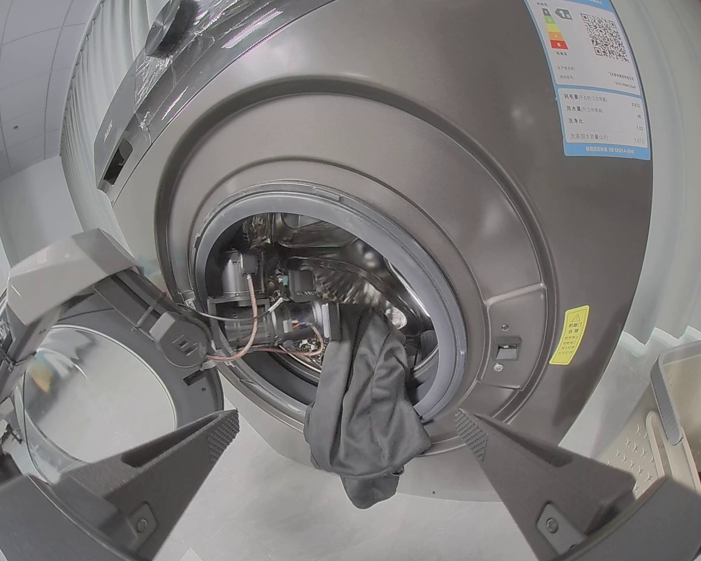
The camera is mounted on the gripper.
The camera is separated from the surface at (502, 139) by 9.7 cm.
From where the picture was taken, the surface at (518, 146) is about 9.5 cm away.
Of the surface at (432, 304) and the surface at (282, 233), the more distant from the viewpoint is the surface at (282, 233).
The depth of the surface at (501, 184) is 11.0 cm.
